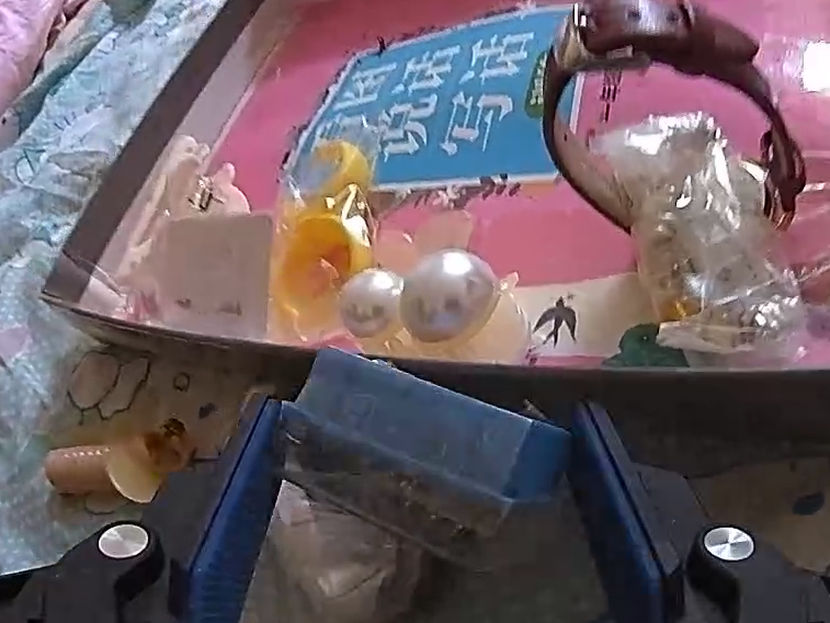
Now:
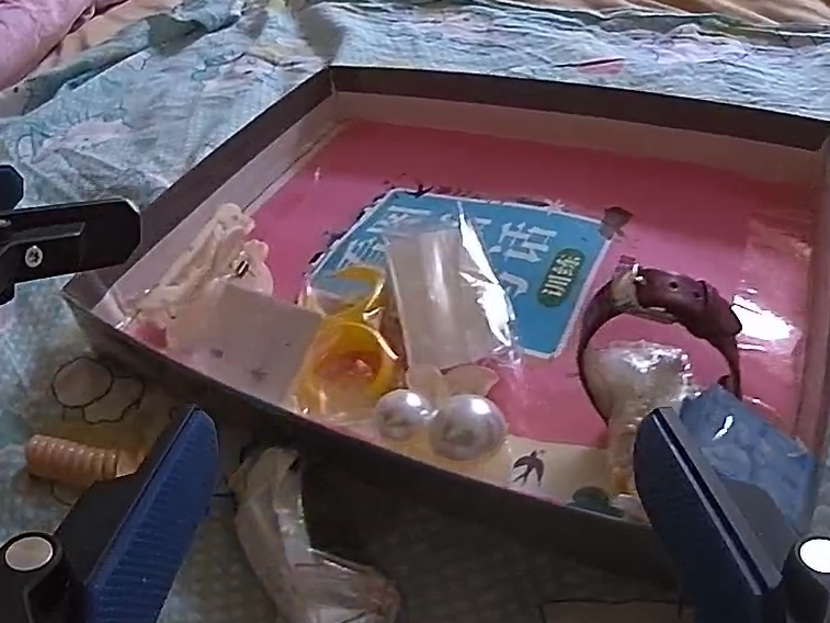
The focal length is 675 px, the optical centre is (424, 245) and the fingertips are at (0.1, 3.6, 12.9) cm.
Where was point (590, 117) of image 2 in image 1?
out of view
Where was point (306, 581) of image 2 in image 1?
[307, 543]
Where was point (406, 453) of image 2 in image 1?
[388, 351]
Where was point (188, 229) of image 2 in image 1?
[151, 182]
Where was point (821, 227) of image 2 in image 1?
out of view
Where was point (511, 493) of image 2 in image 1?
[532, 367]
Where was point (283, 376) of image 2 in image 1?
[257, 304]
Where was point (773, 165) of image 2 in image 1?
out of view
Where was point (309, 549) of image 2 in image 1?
[305, 502]
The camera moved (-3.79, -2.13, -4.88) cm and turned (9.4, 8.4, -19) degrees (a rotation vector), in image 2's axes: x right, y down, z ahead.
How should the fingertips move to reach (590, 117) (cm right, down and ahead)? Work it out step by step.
In image 1: out of view, so can't triangulate
Depth by eye: about 34.6 cm
Right of the camera: about 8.8 cm
Down from the camera: about -6.8 cm
Offset = (right, down, depth) - fingertips = (8.8, -6.8, 34.6) - (0.1, 3.6, 12.9) = (8.7, -10.4, 21.7) cm
Is that point where the fingertips would close? no
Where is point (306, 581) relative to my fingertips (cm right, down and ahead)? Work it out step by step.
In image 1: (307, 543)
Lens distortion: large, but it mostly cancels out here
Without the rotation = (307, 543) rotated by (-9.4, -8.4, 19) degrees = (62, 623)
Disparity in x = 62 - 306 = -244 px
Pixels from centre = 62 - 424 = -362 px
Depth = (focal length * move right - pixels from centre * move ahead) / disparity = (675 * (-3.79) - (-362) * (-4.88)) / (-244) = (-2558.25 - 1766.56) / (-244) = -4324.81 / (-244) = 17.7 cm
Right of the camera: about -3.4 cm
Down from the camera: about 9.8 cm
Offset = (right, down, depth) - fingertips = (-3.4, 9.8, 17.7) - (0.1, 3.6, 12.9) = (-3.5, 6.2, 4.8) cm
Is that point where the fingertips would close? no
